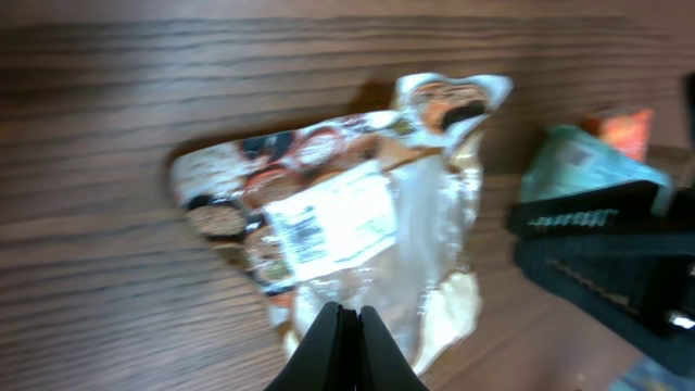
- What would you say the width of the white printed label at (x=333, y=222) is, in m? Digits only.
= 0.058
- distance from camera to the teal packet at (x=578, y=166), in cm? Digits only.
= 24.1
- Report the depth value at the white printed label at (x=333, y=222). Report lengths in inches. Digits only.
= 6.4
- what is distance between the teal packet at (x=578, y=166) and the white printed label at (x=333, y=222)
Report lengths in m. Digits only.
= 0.186
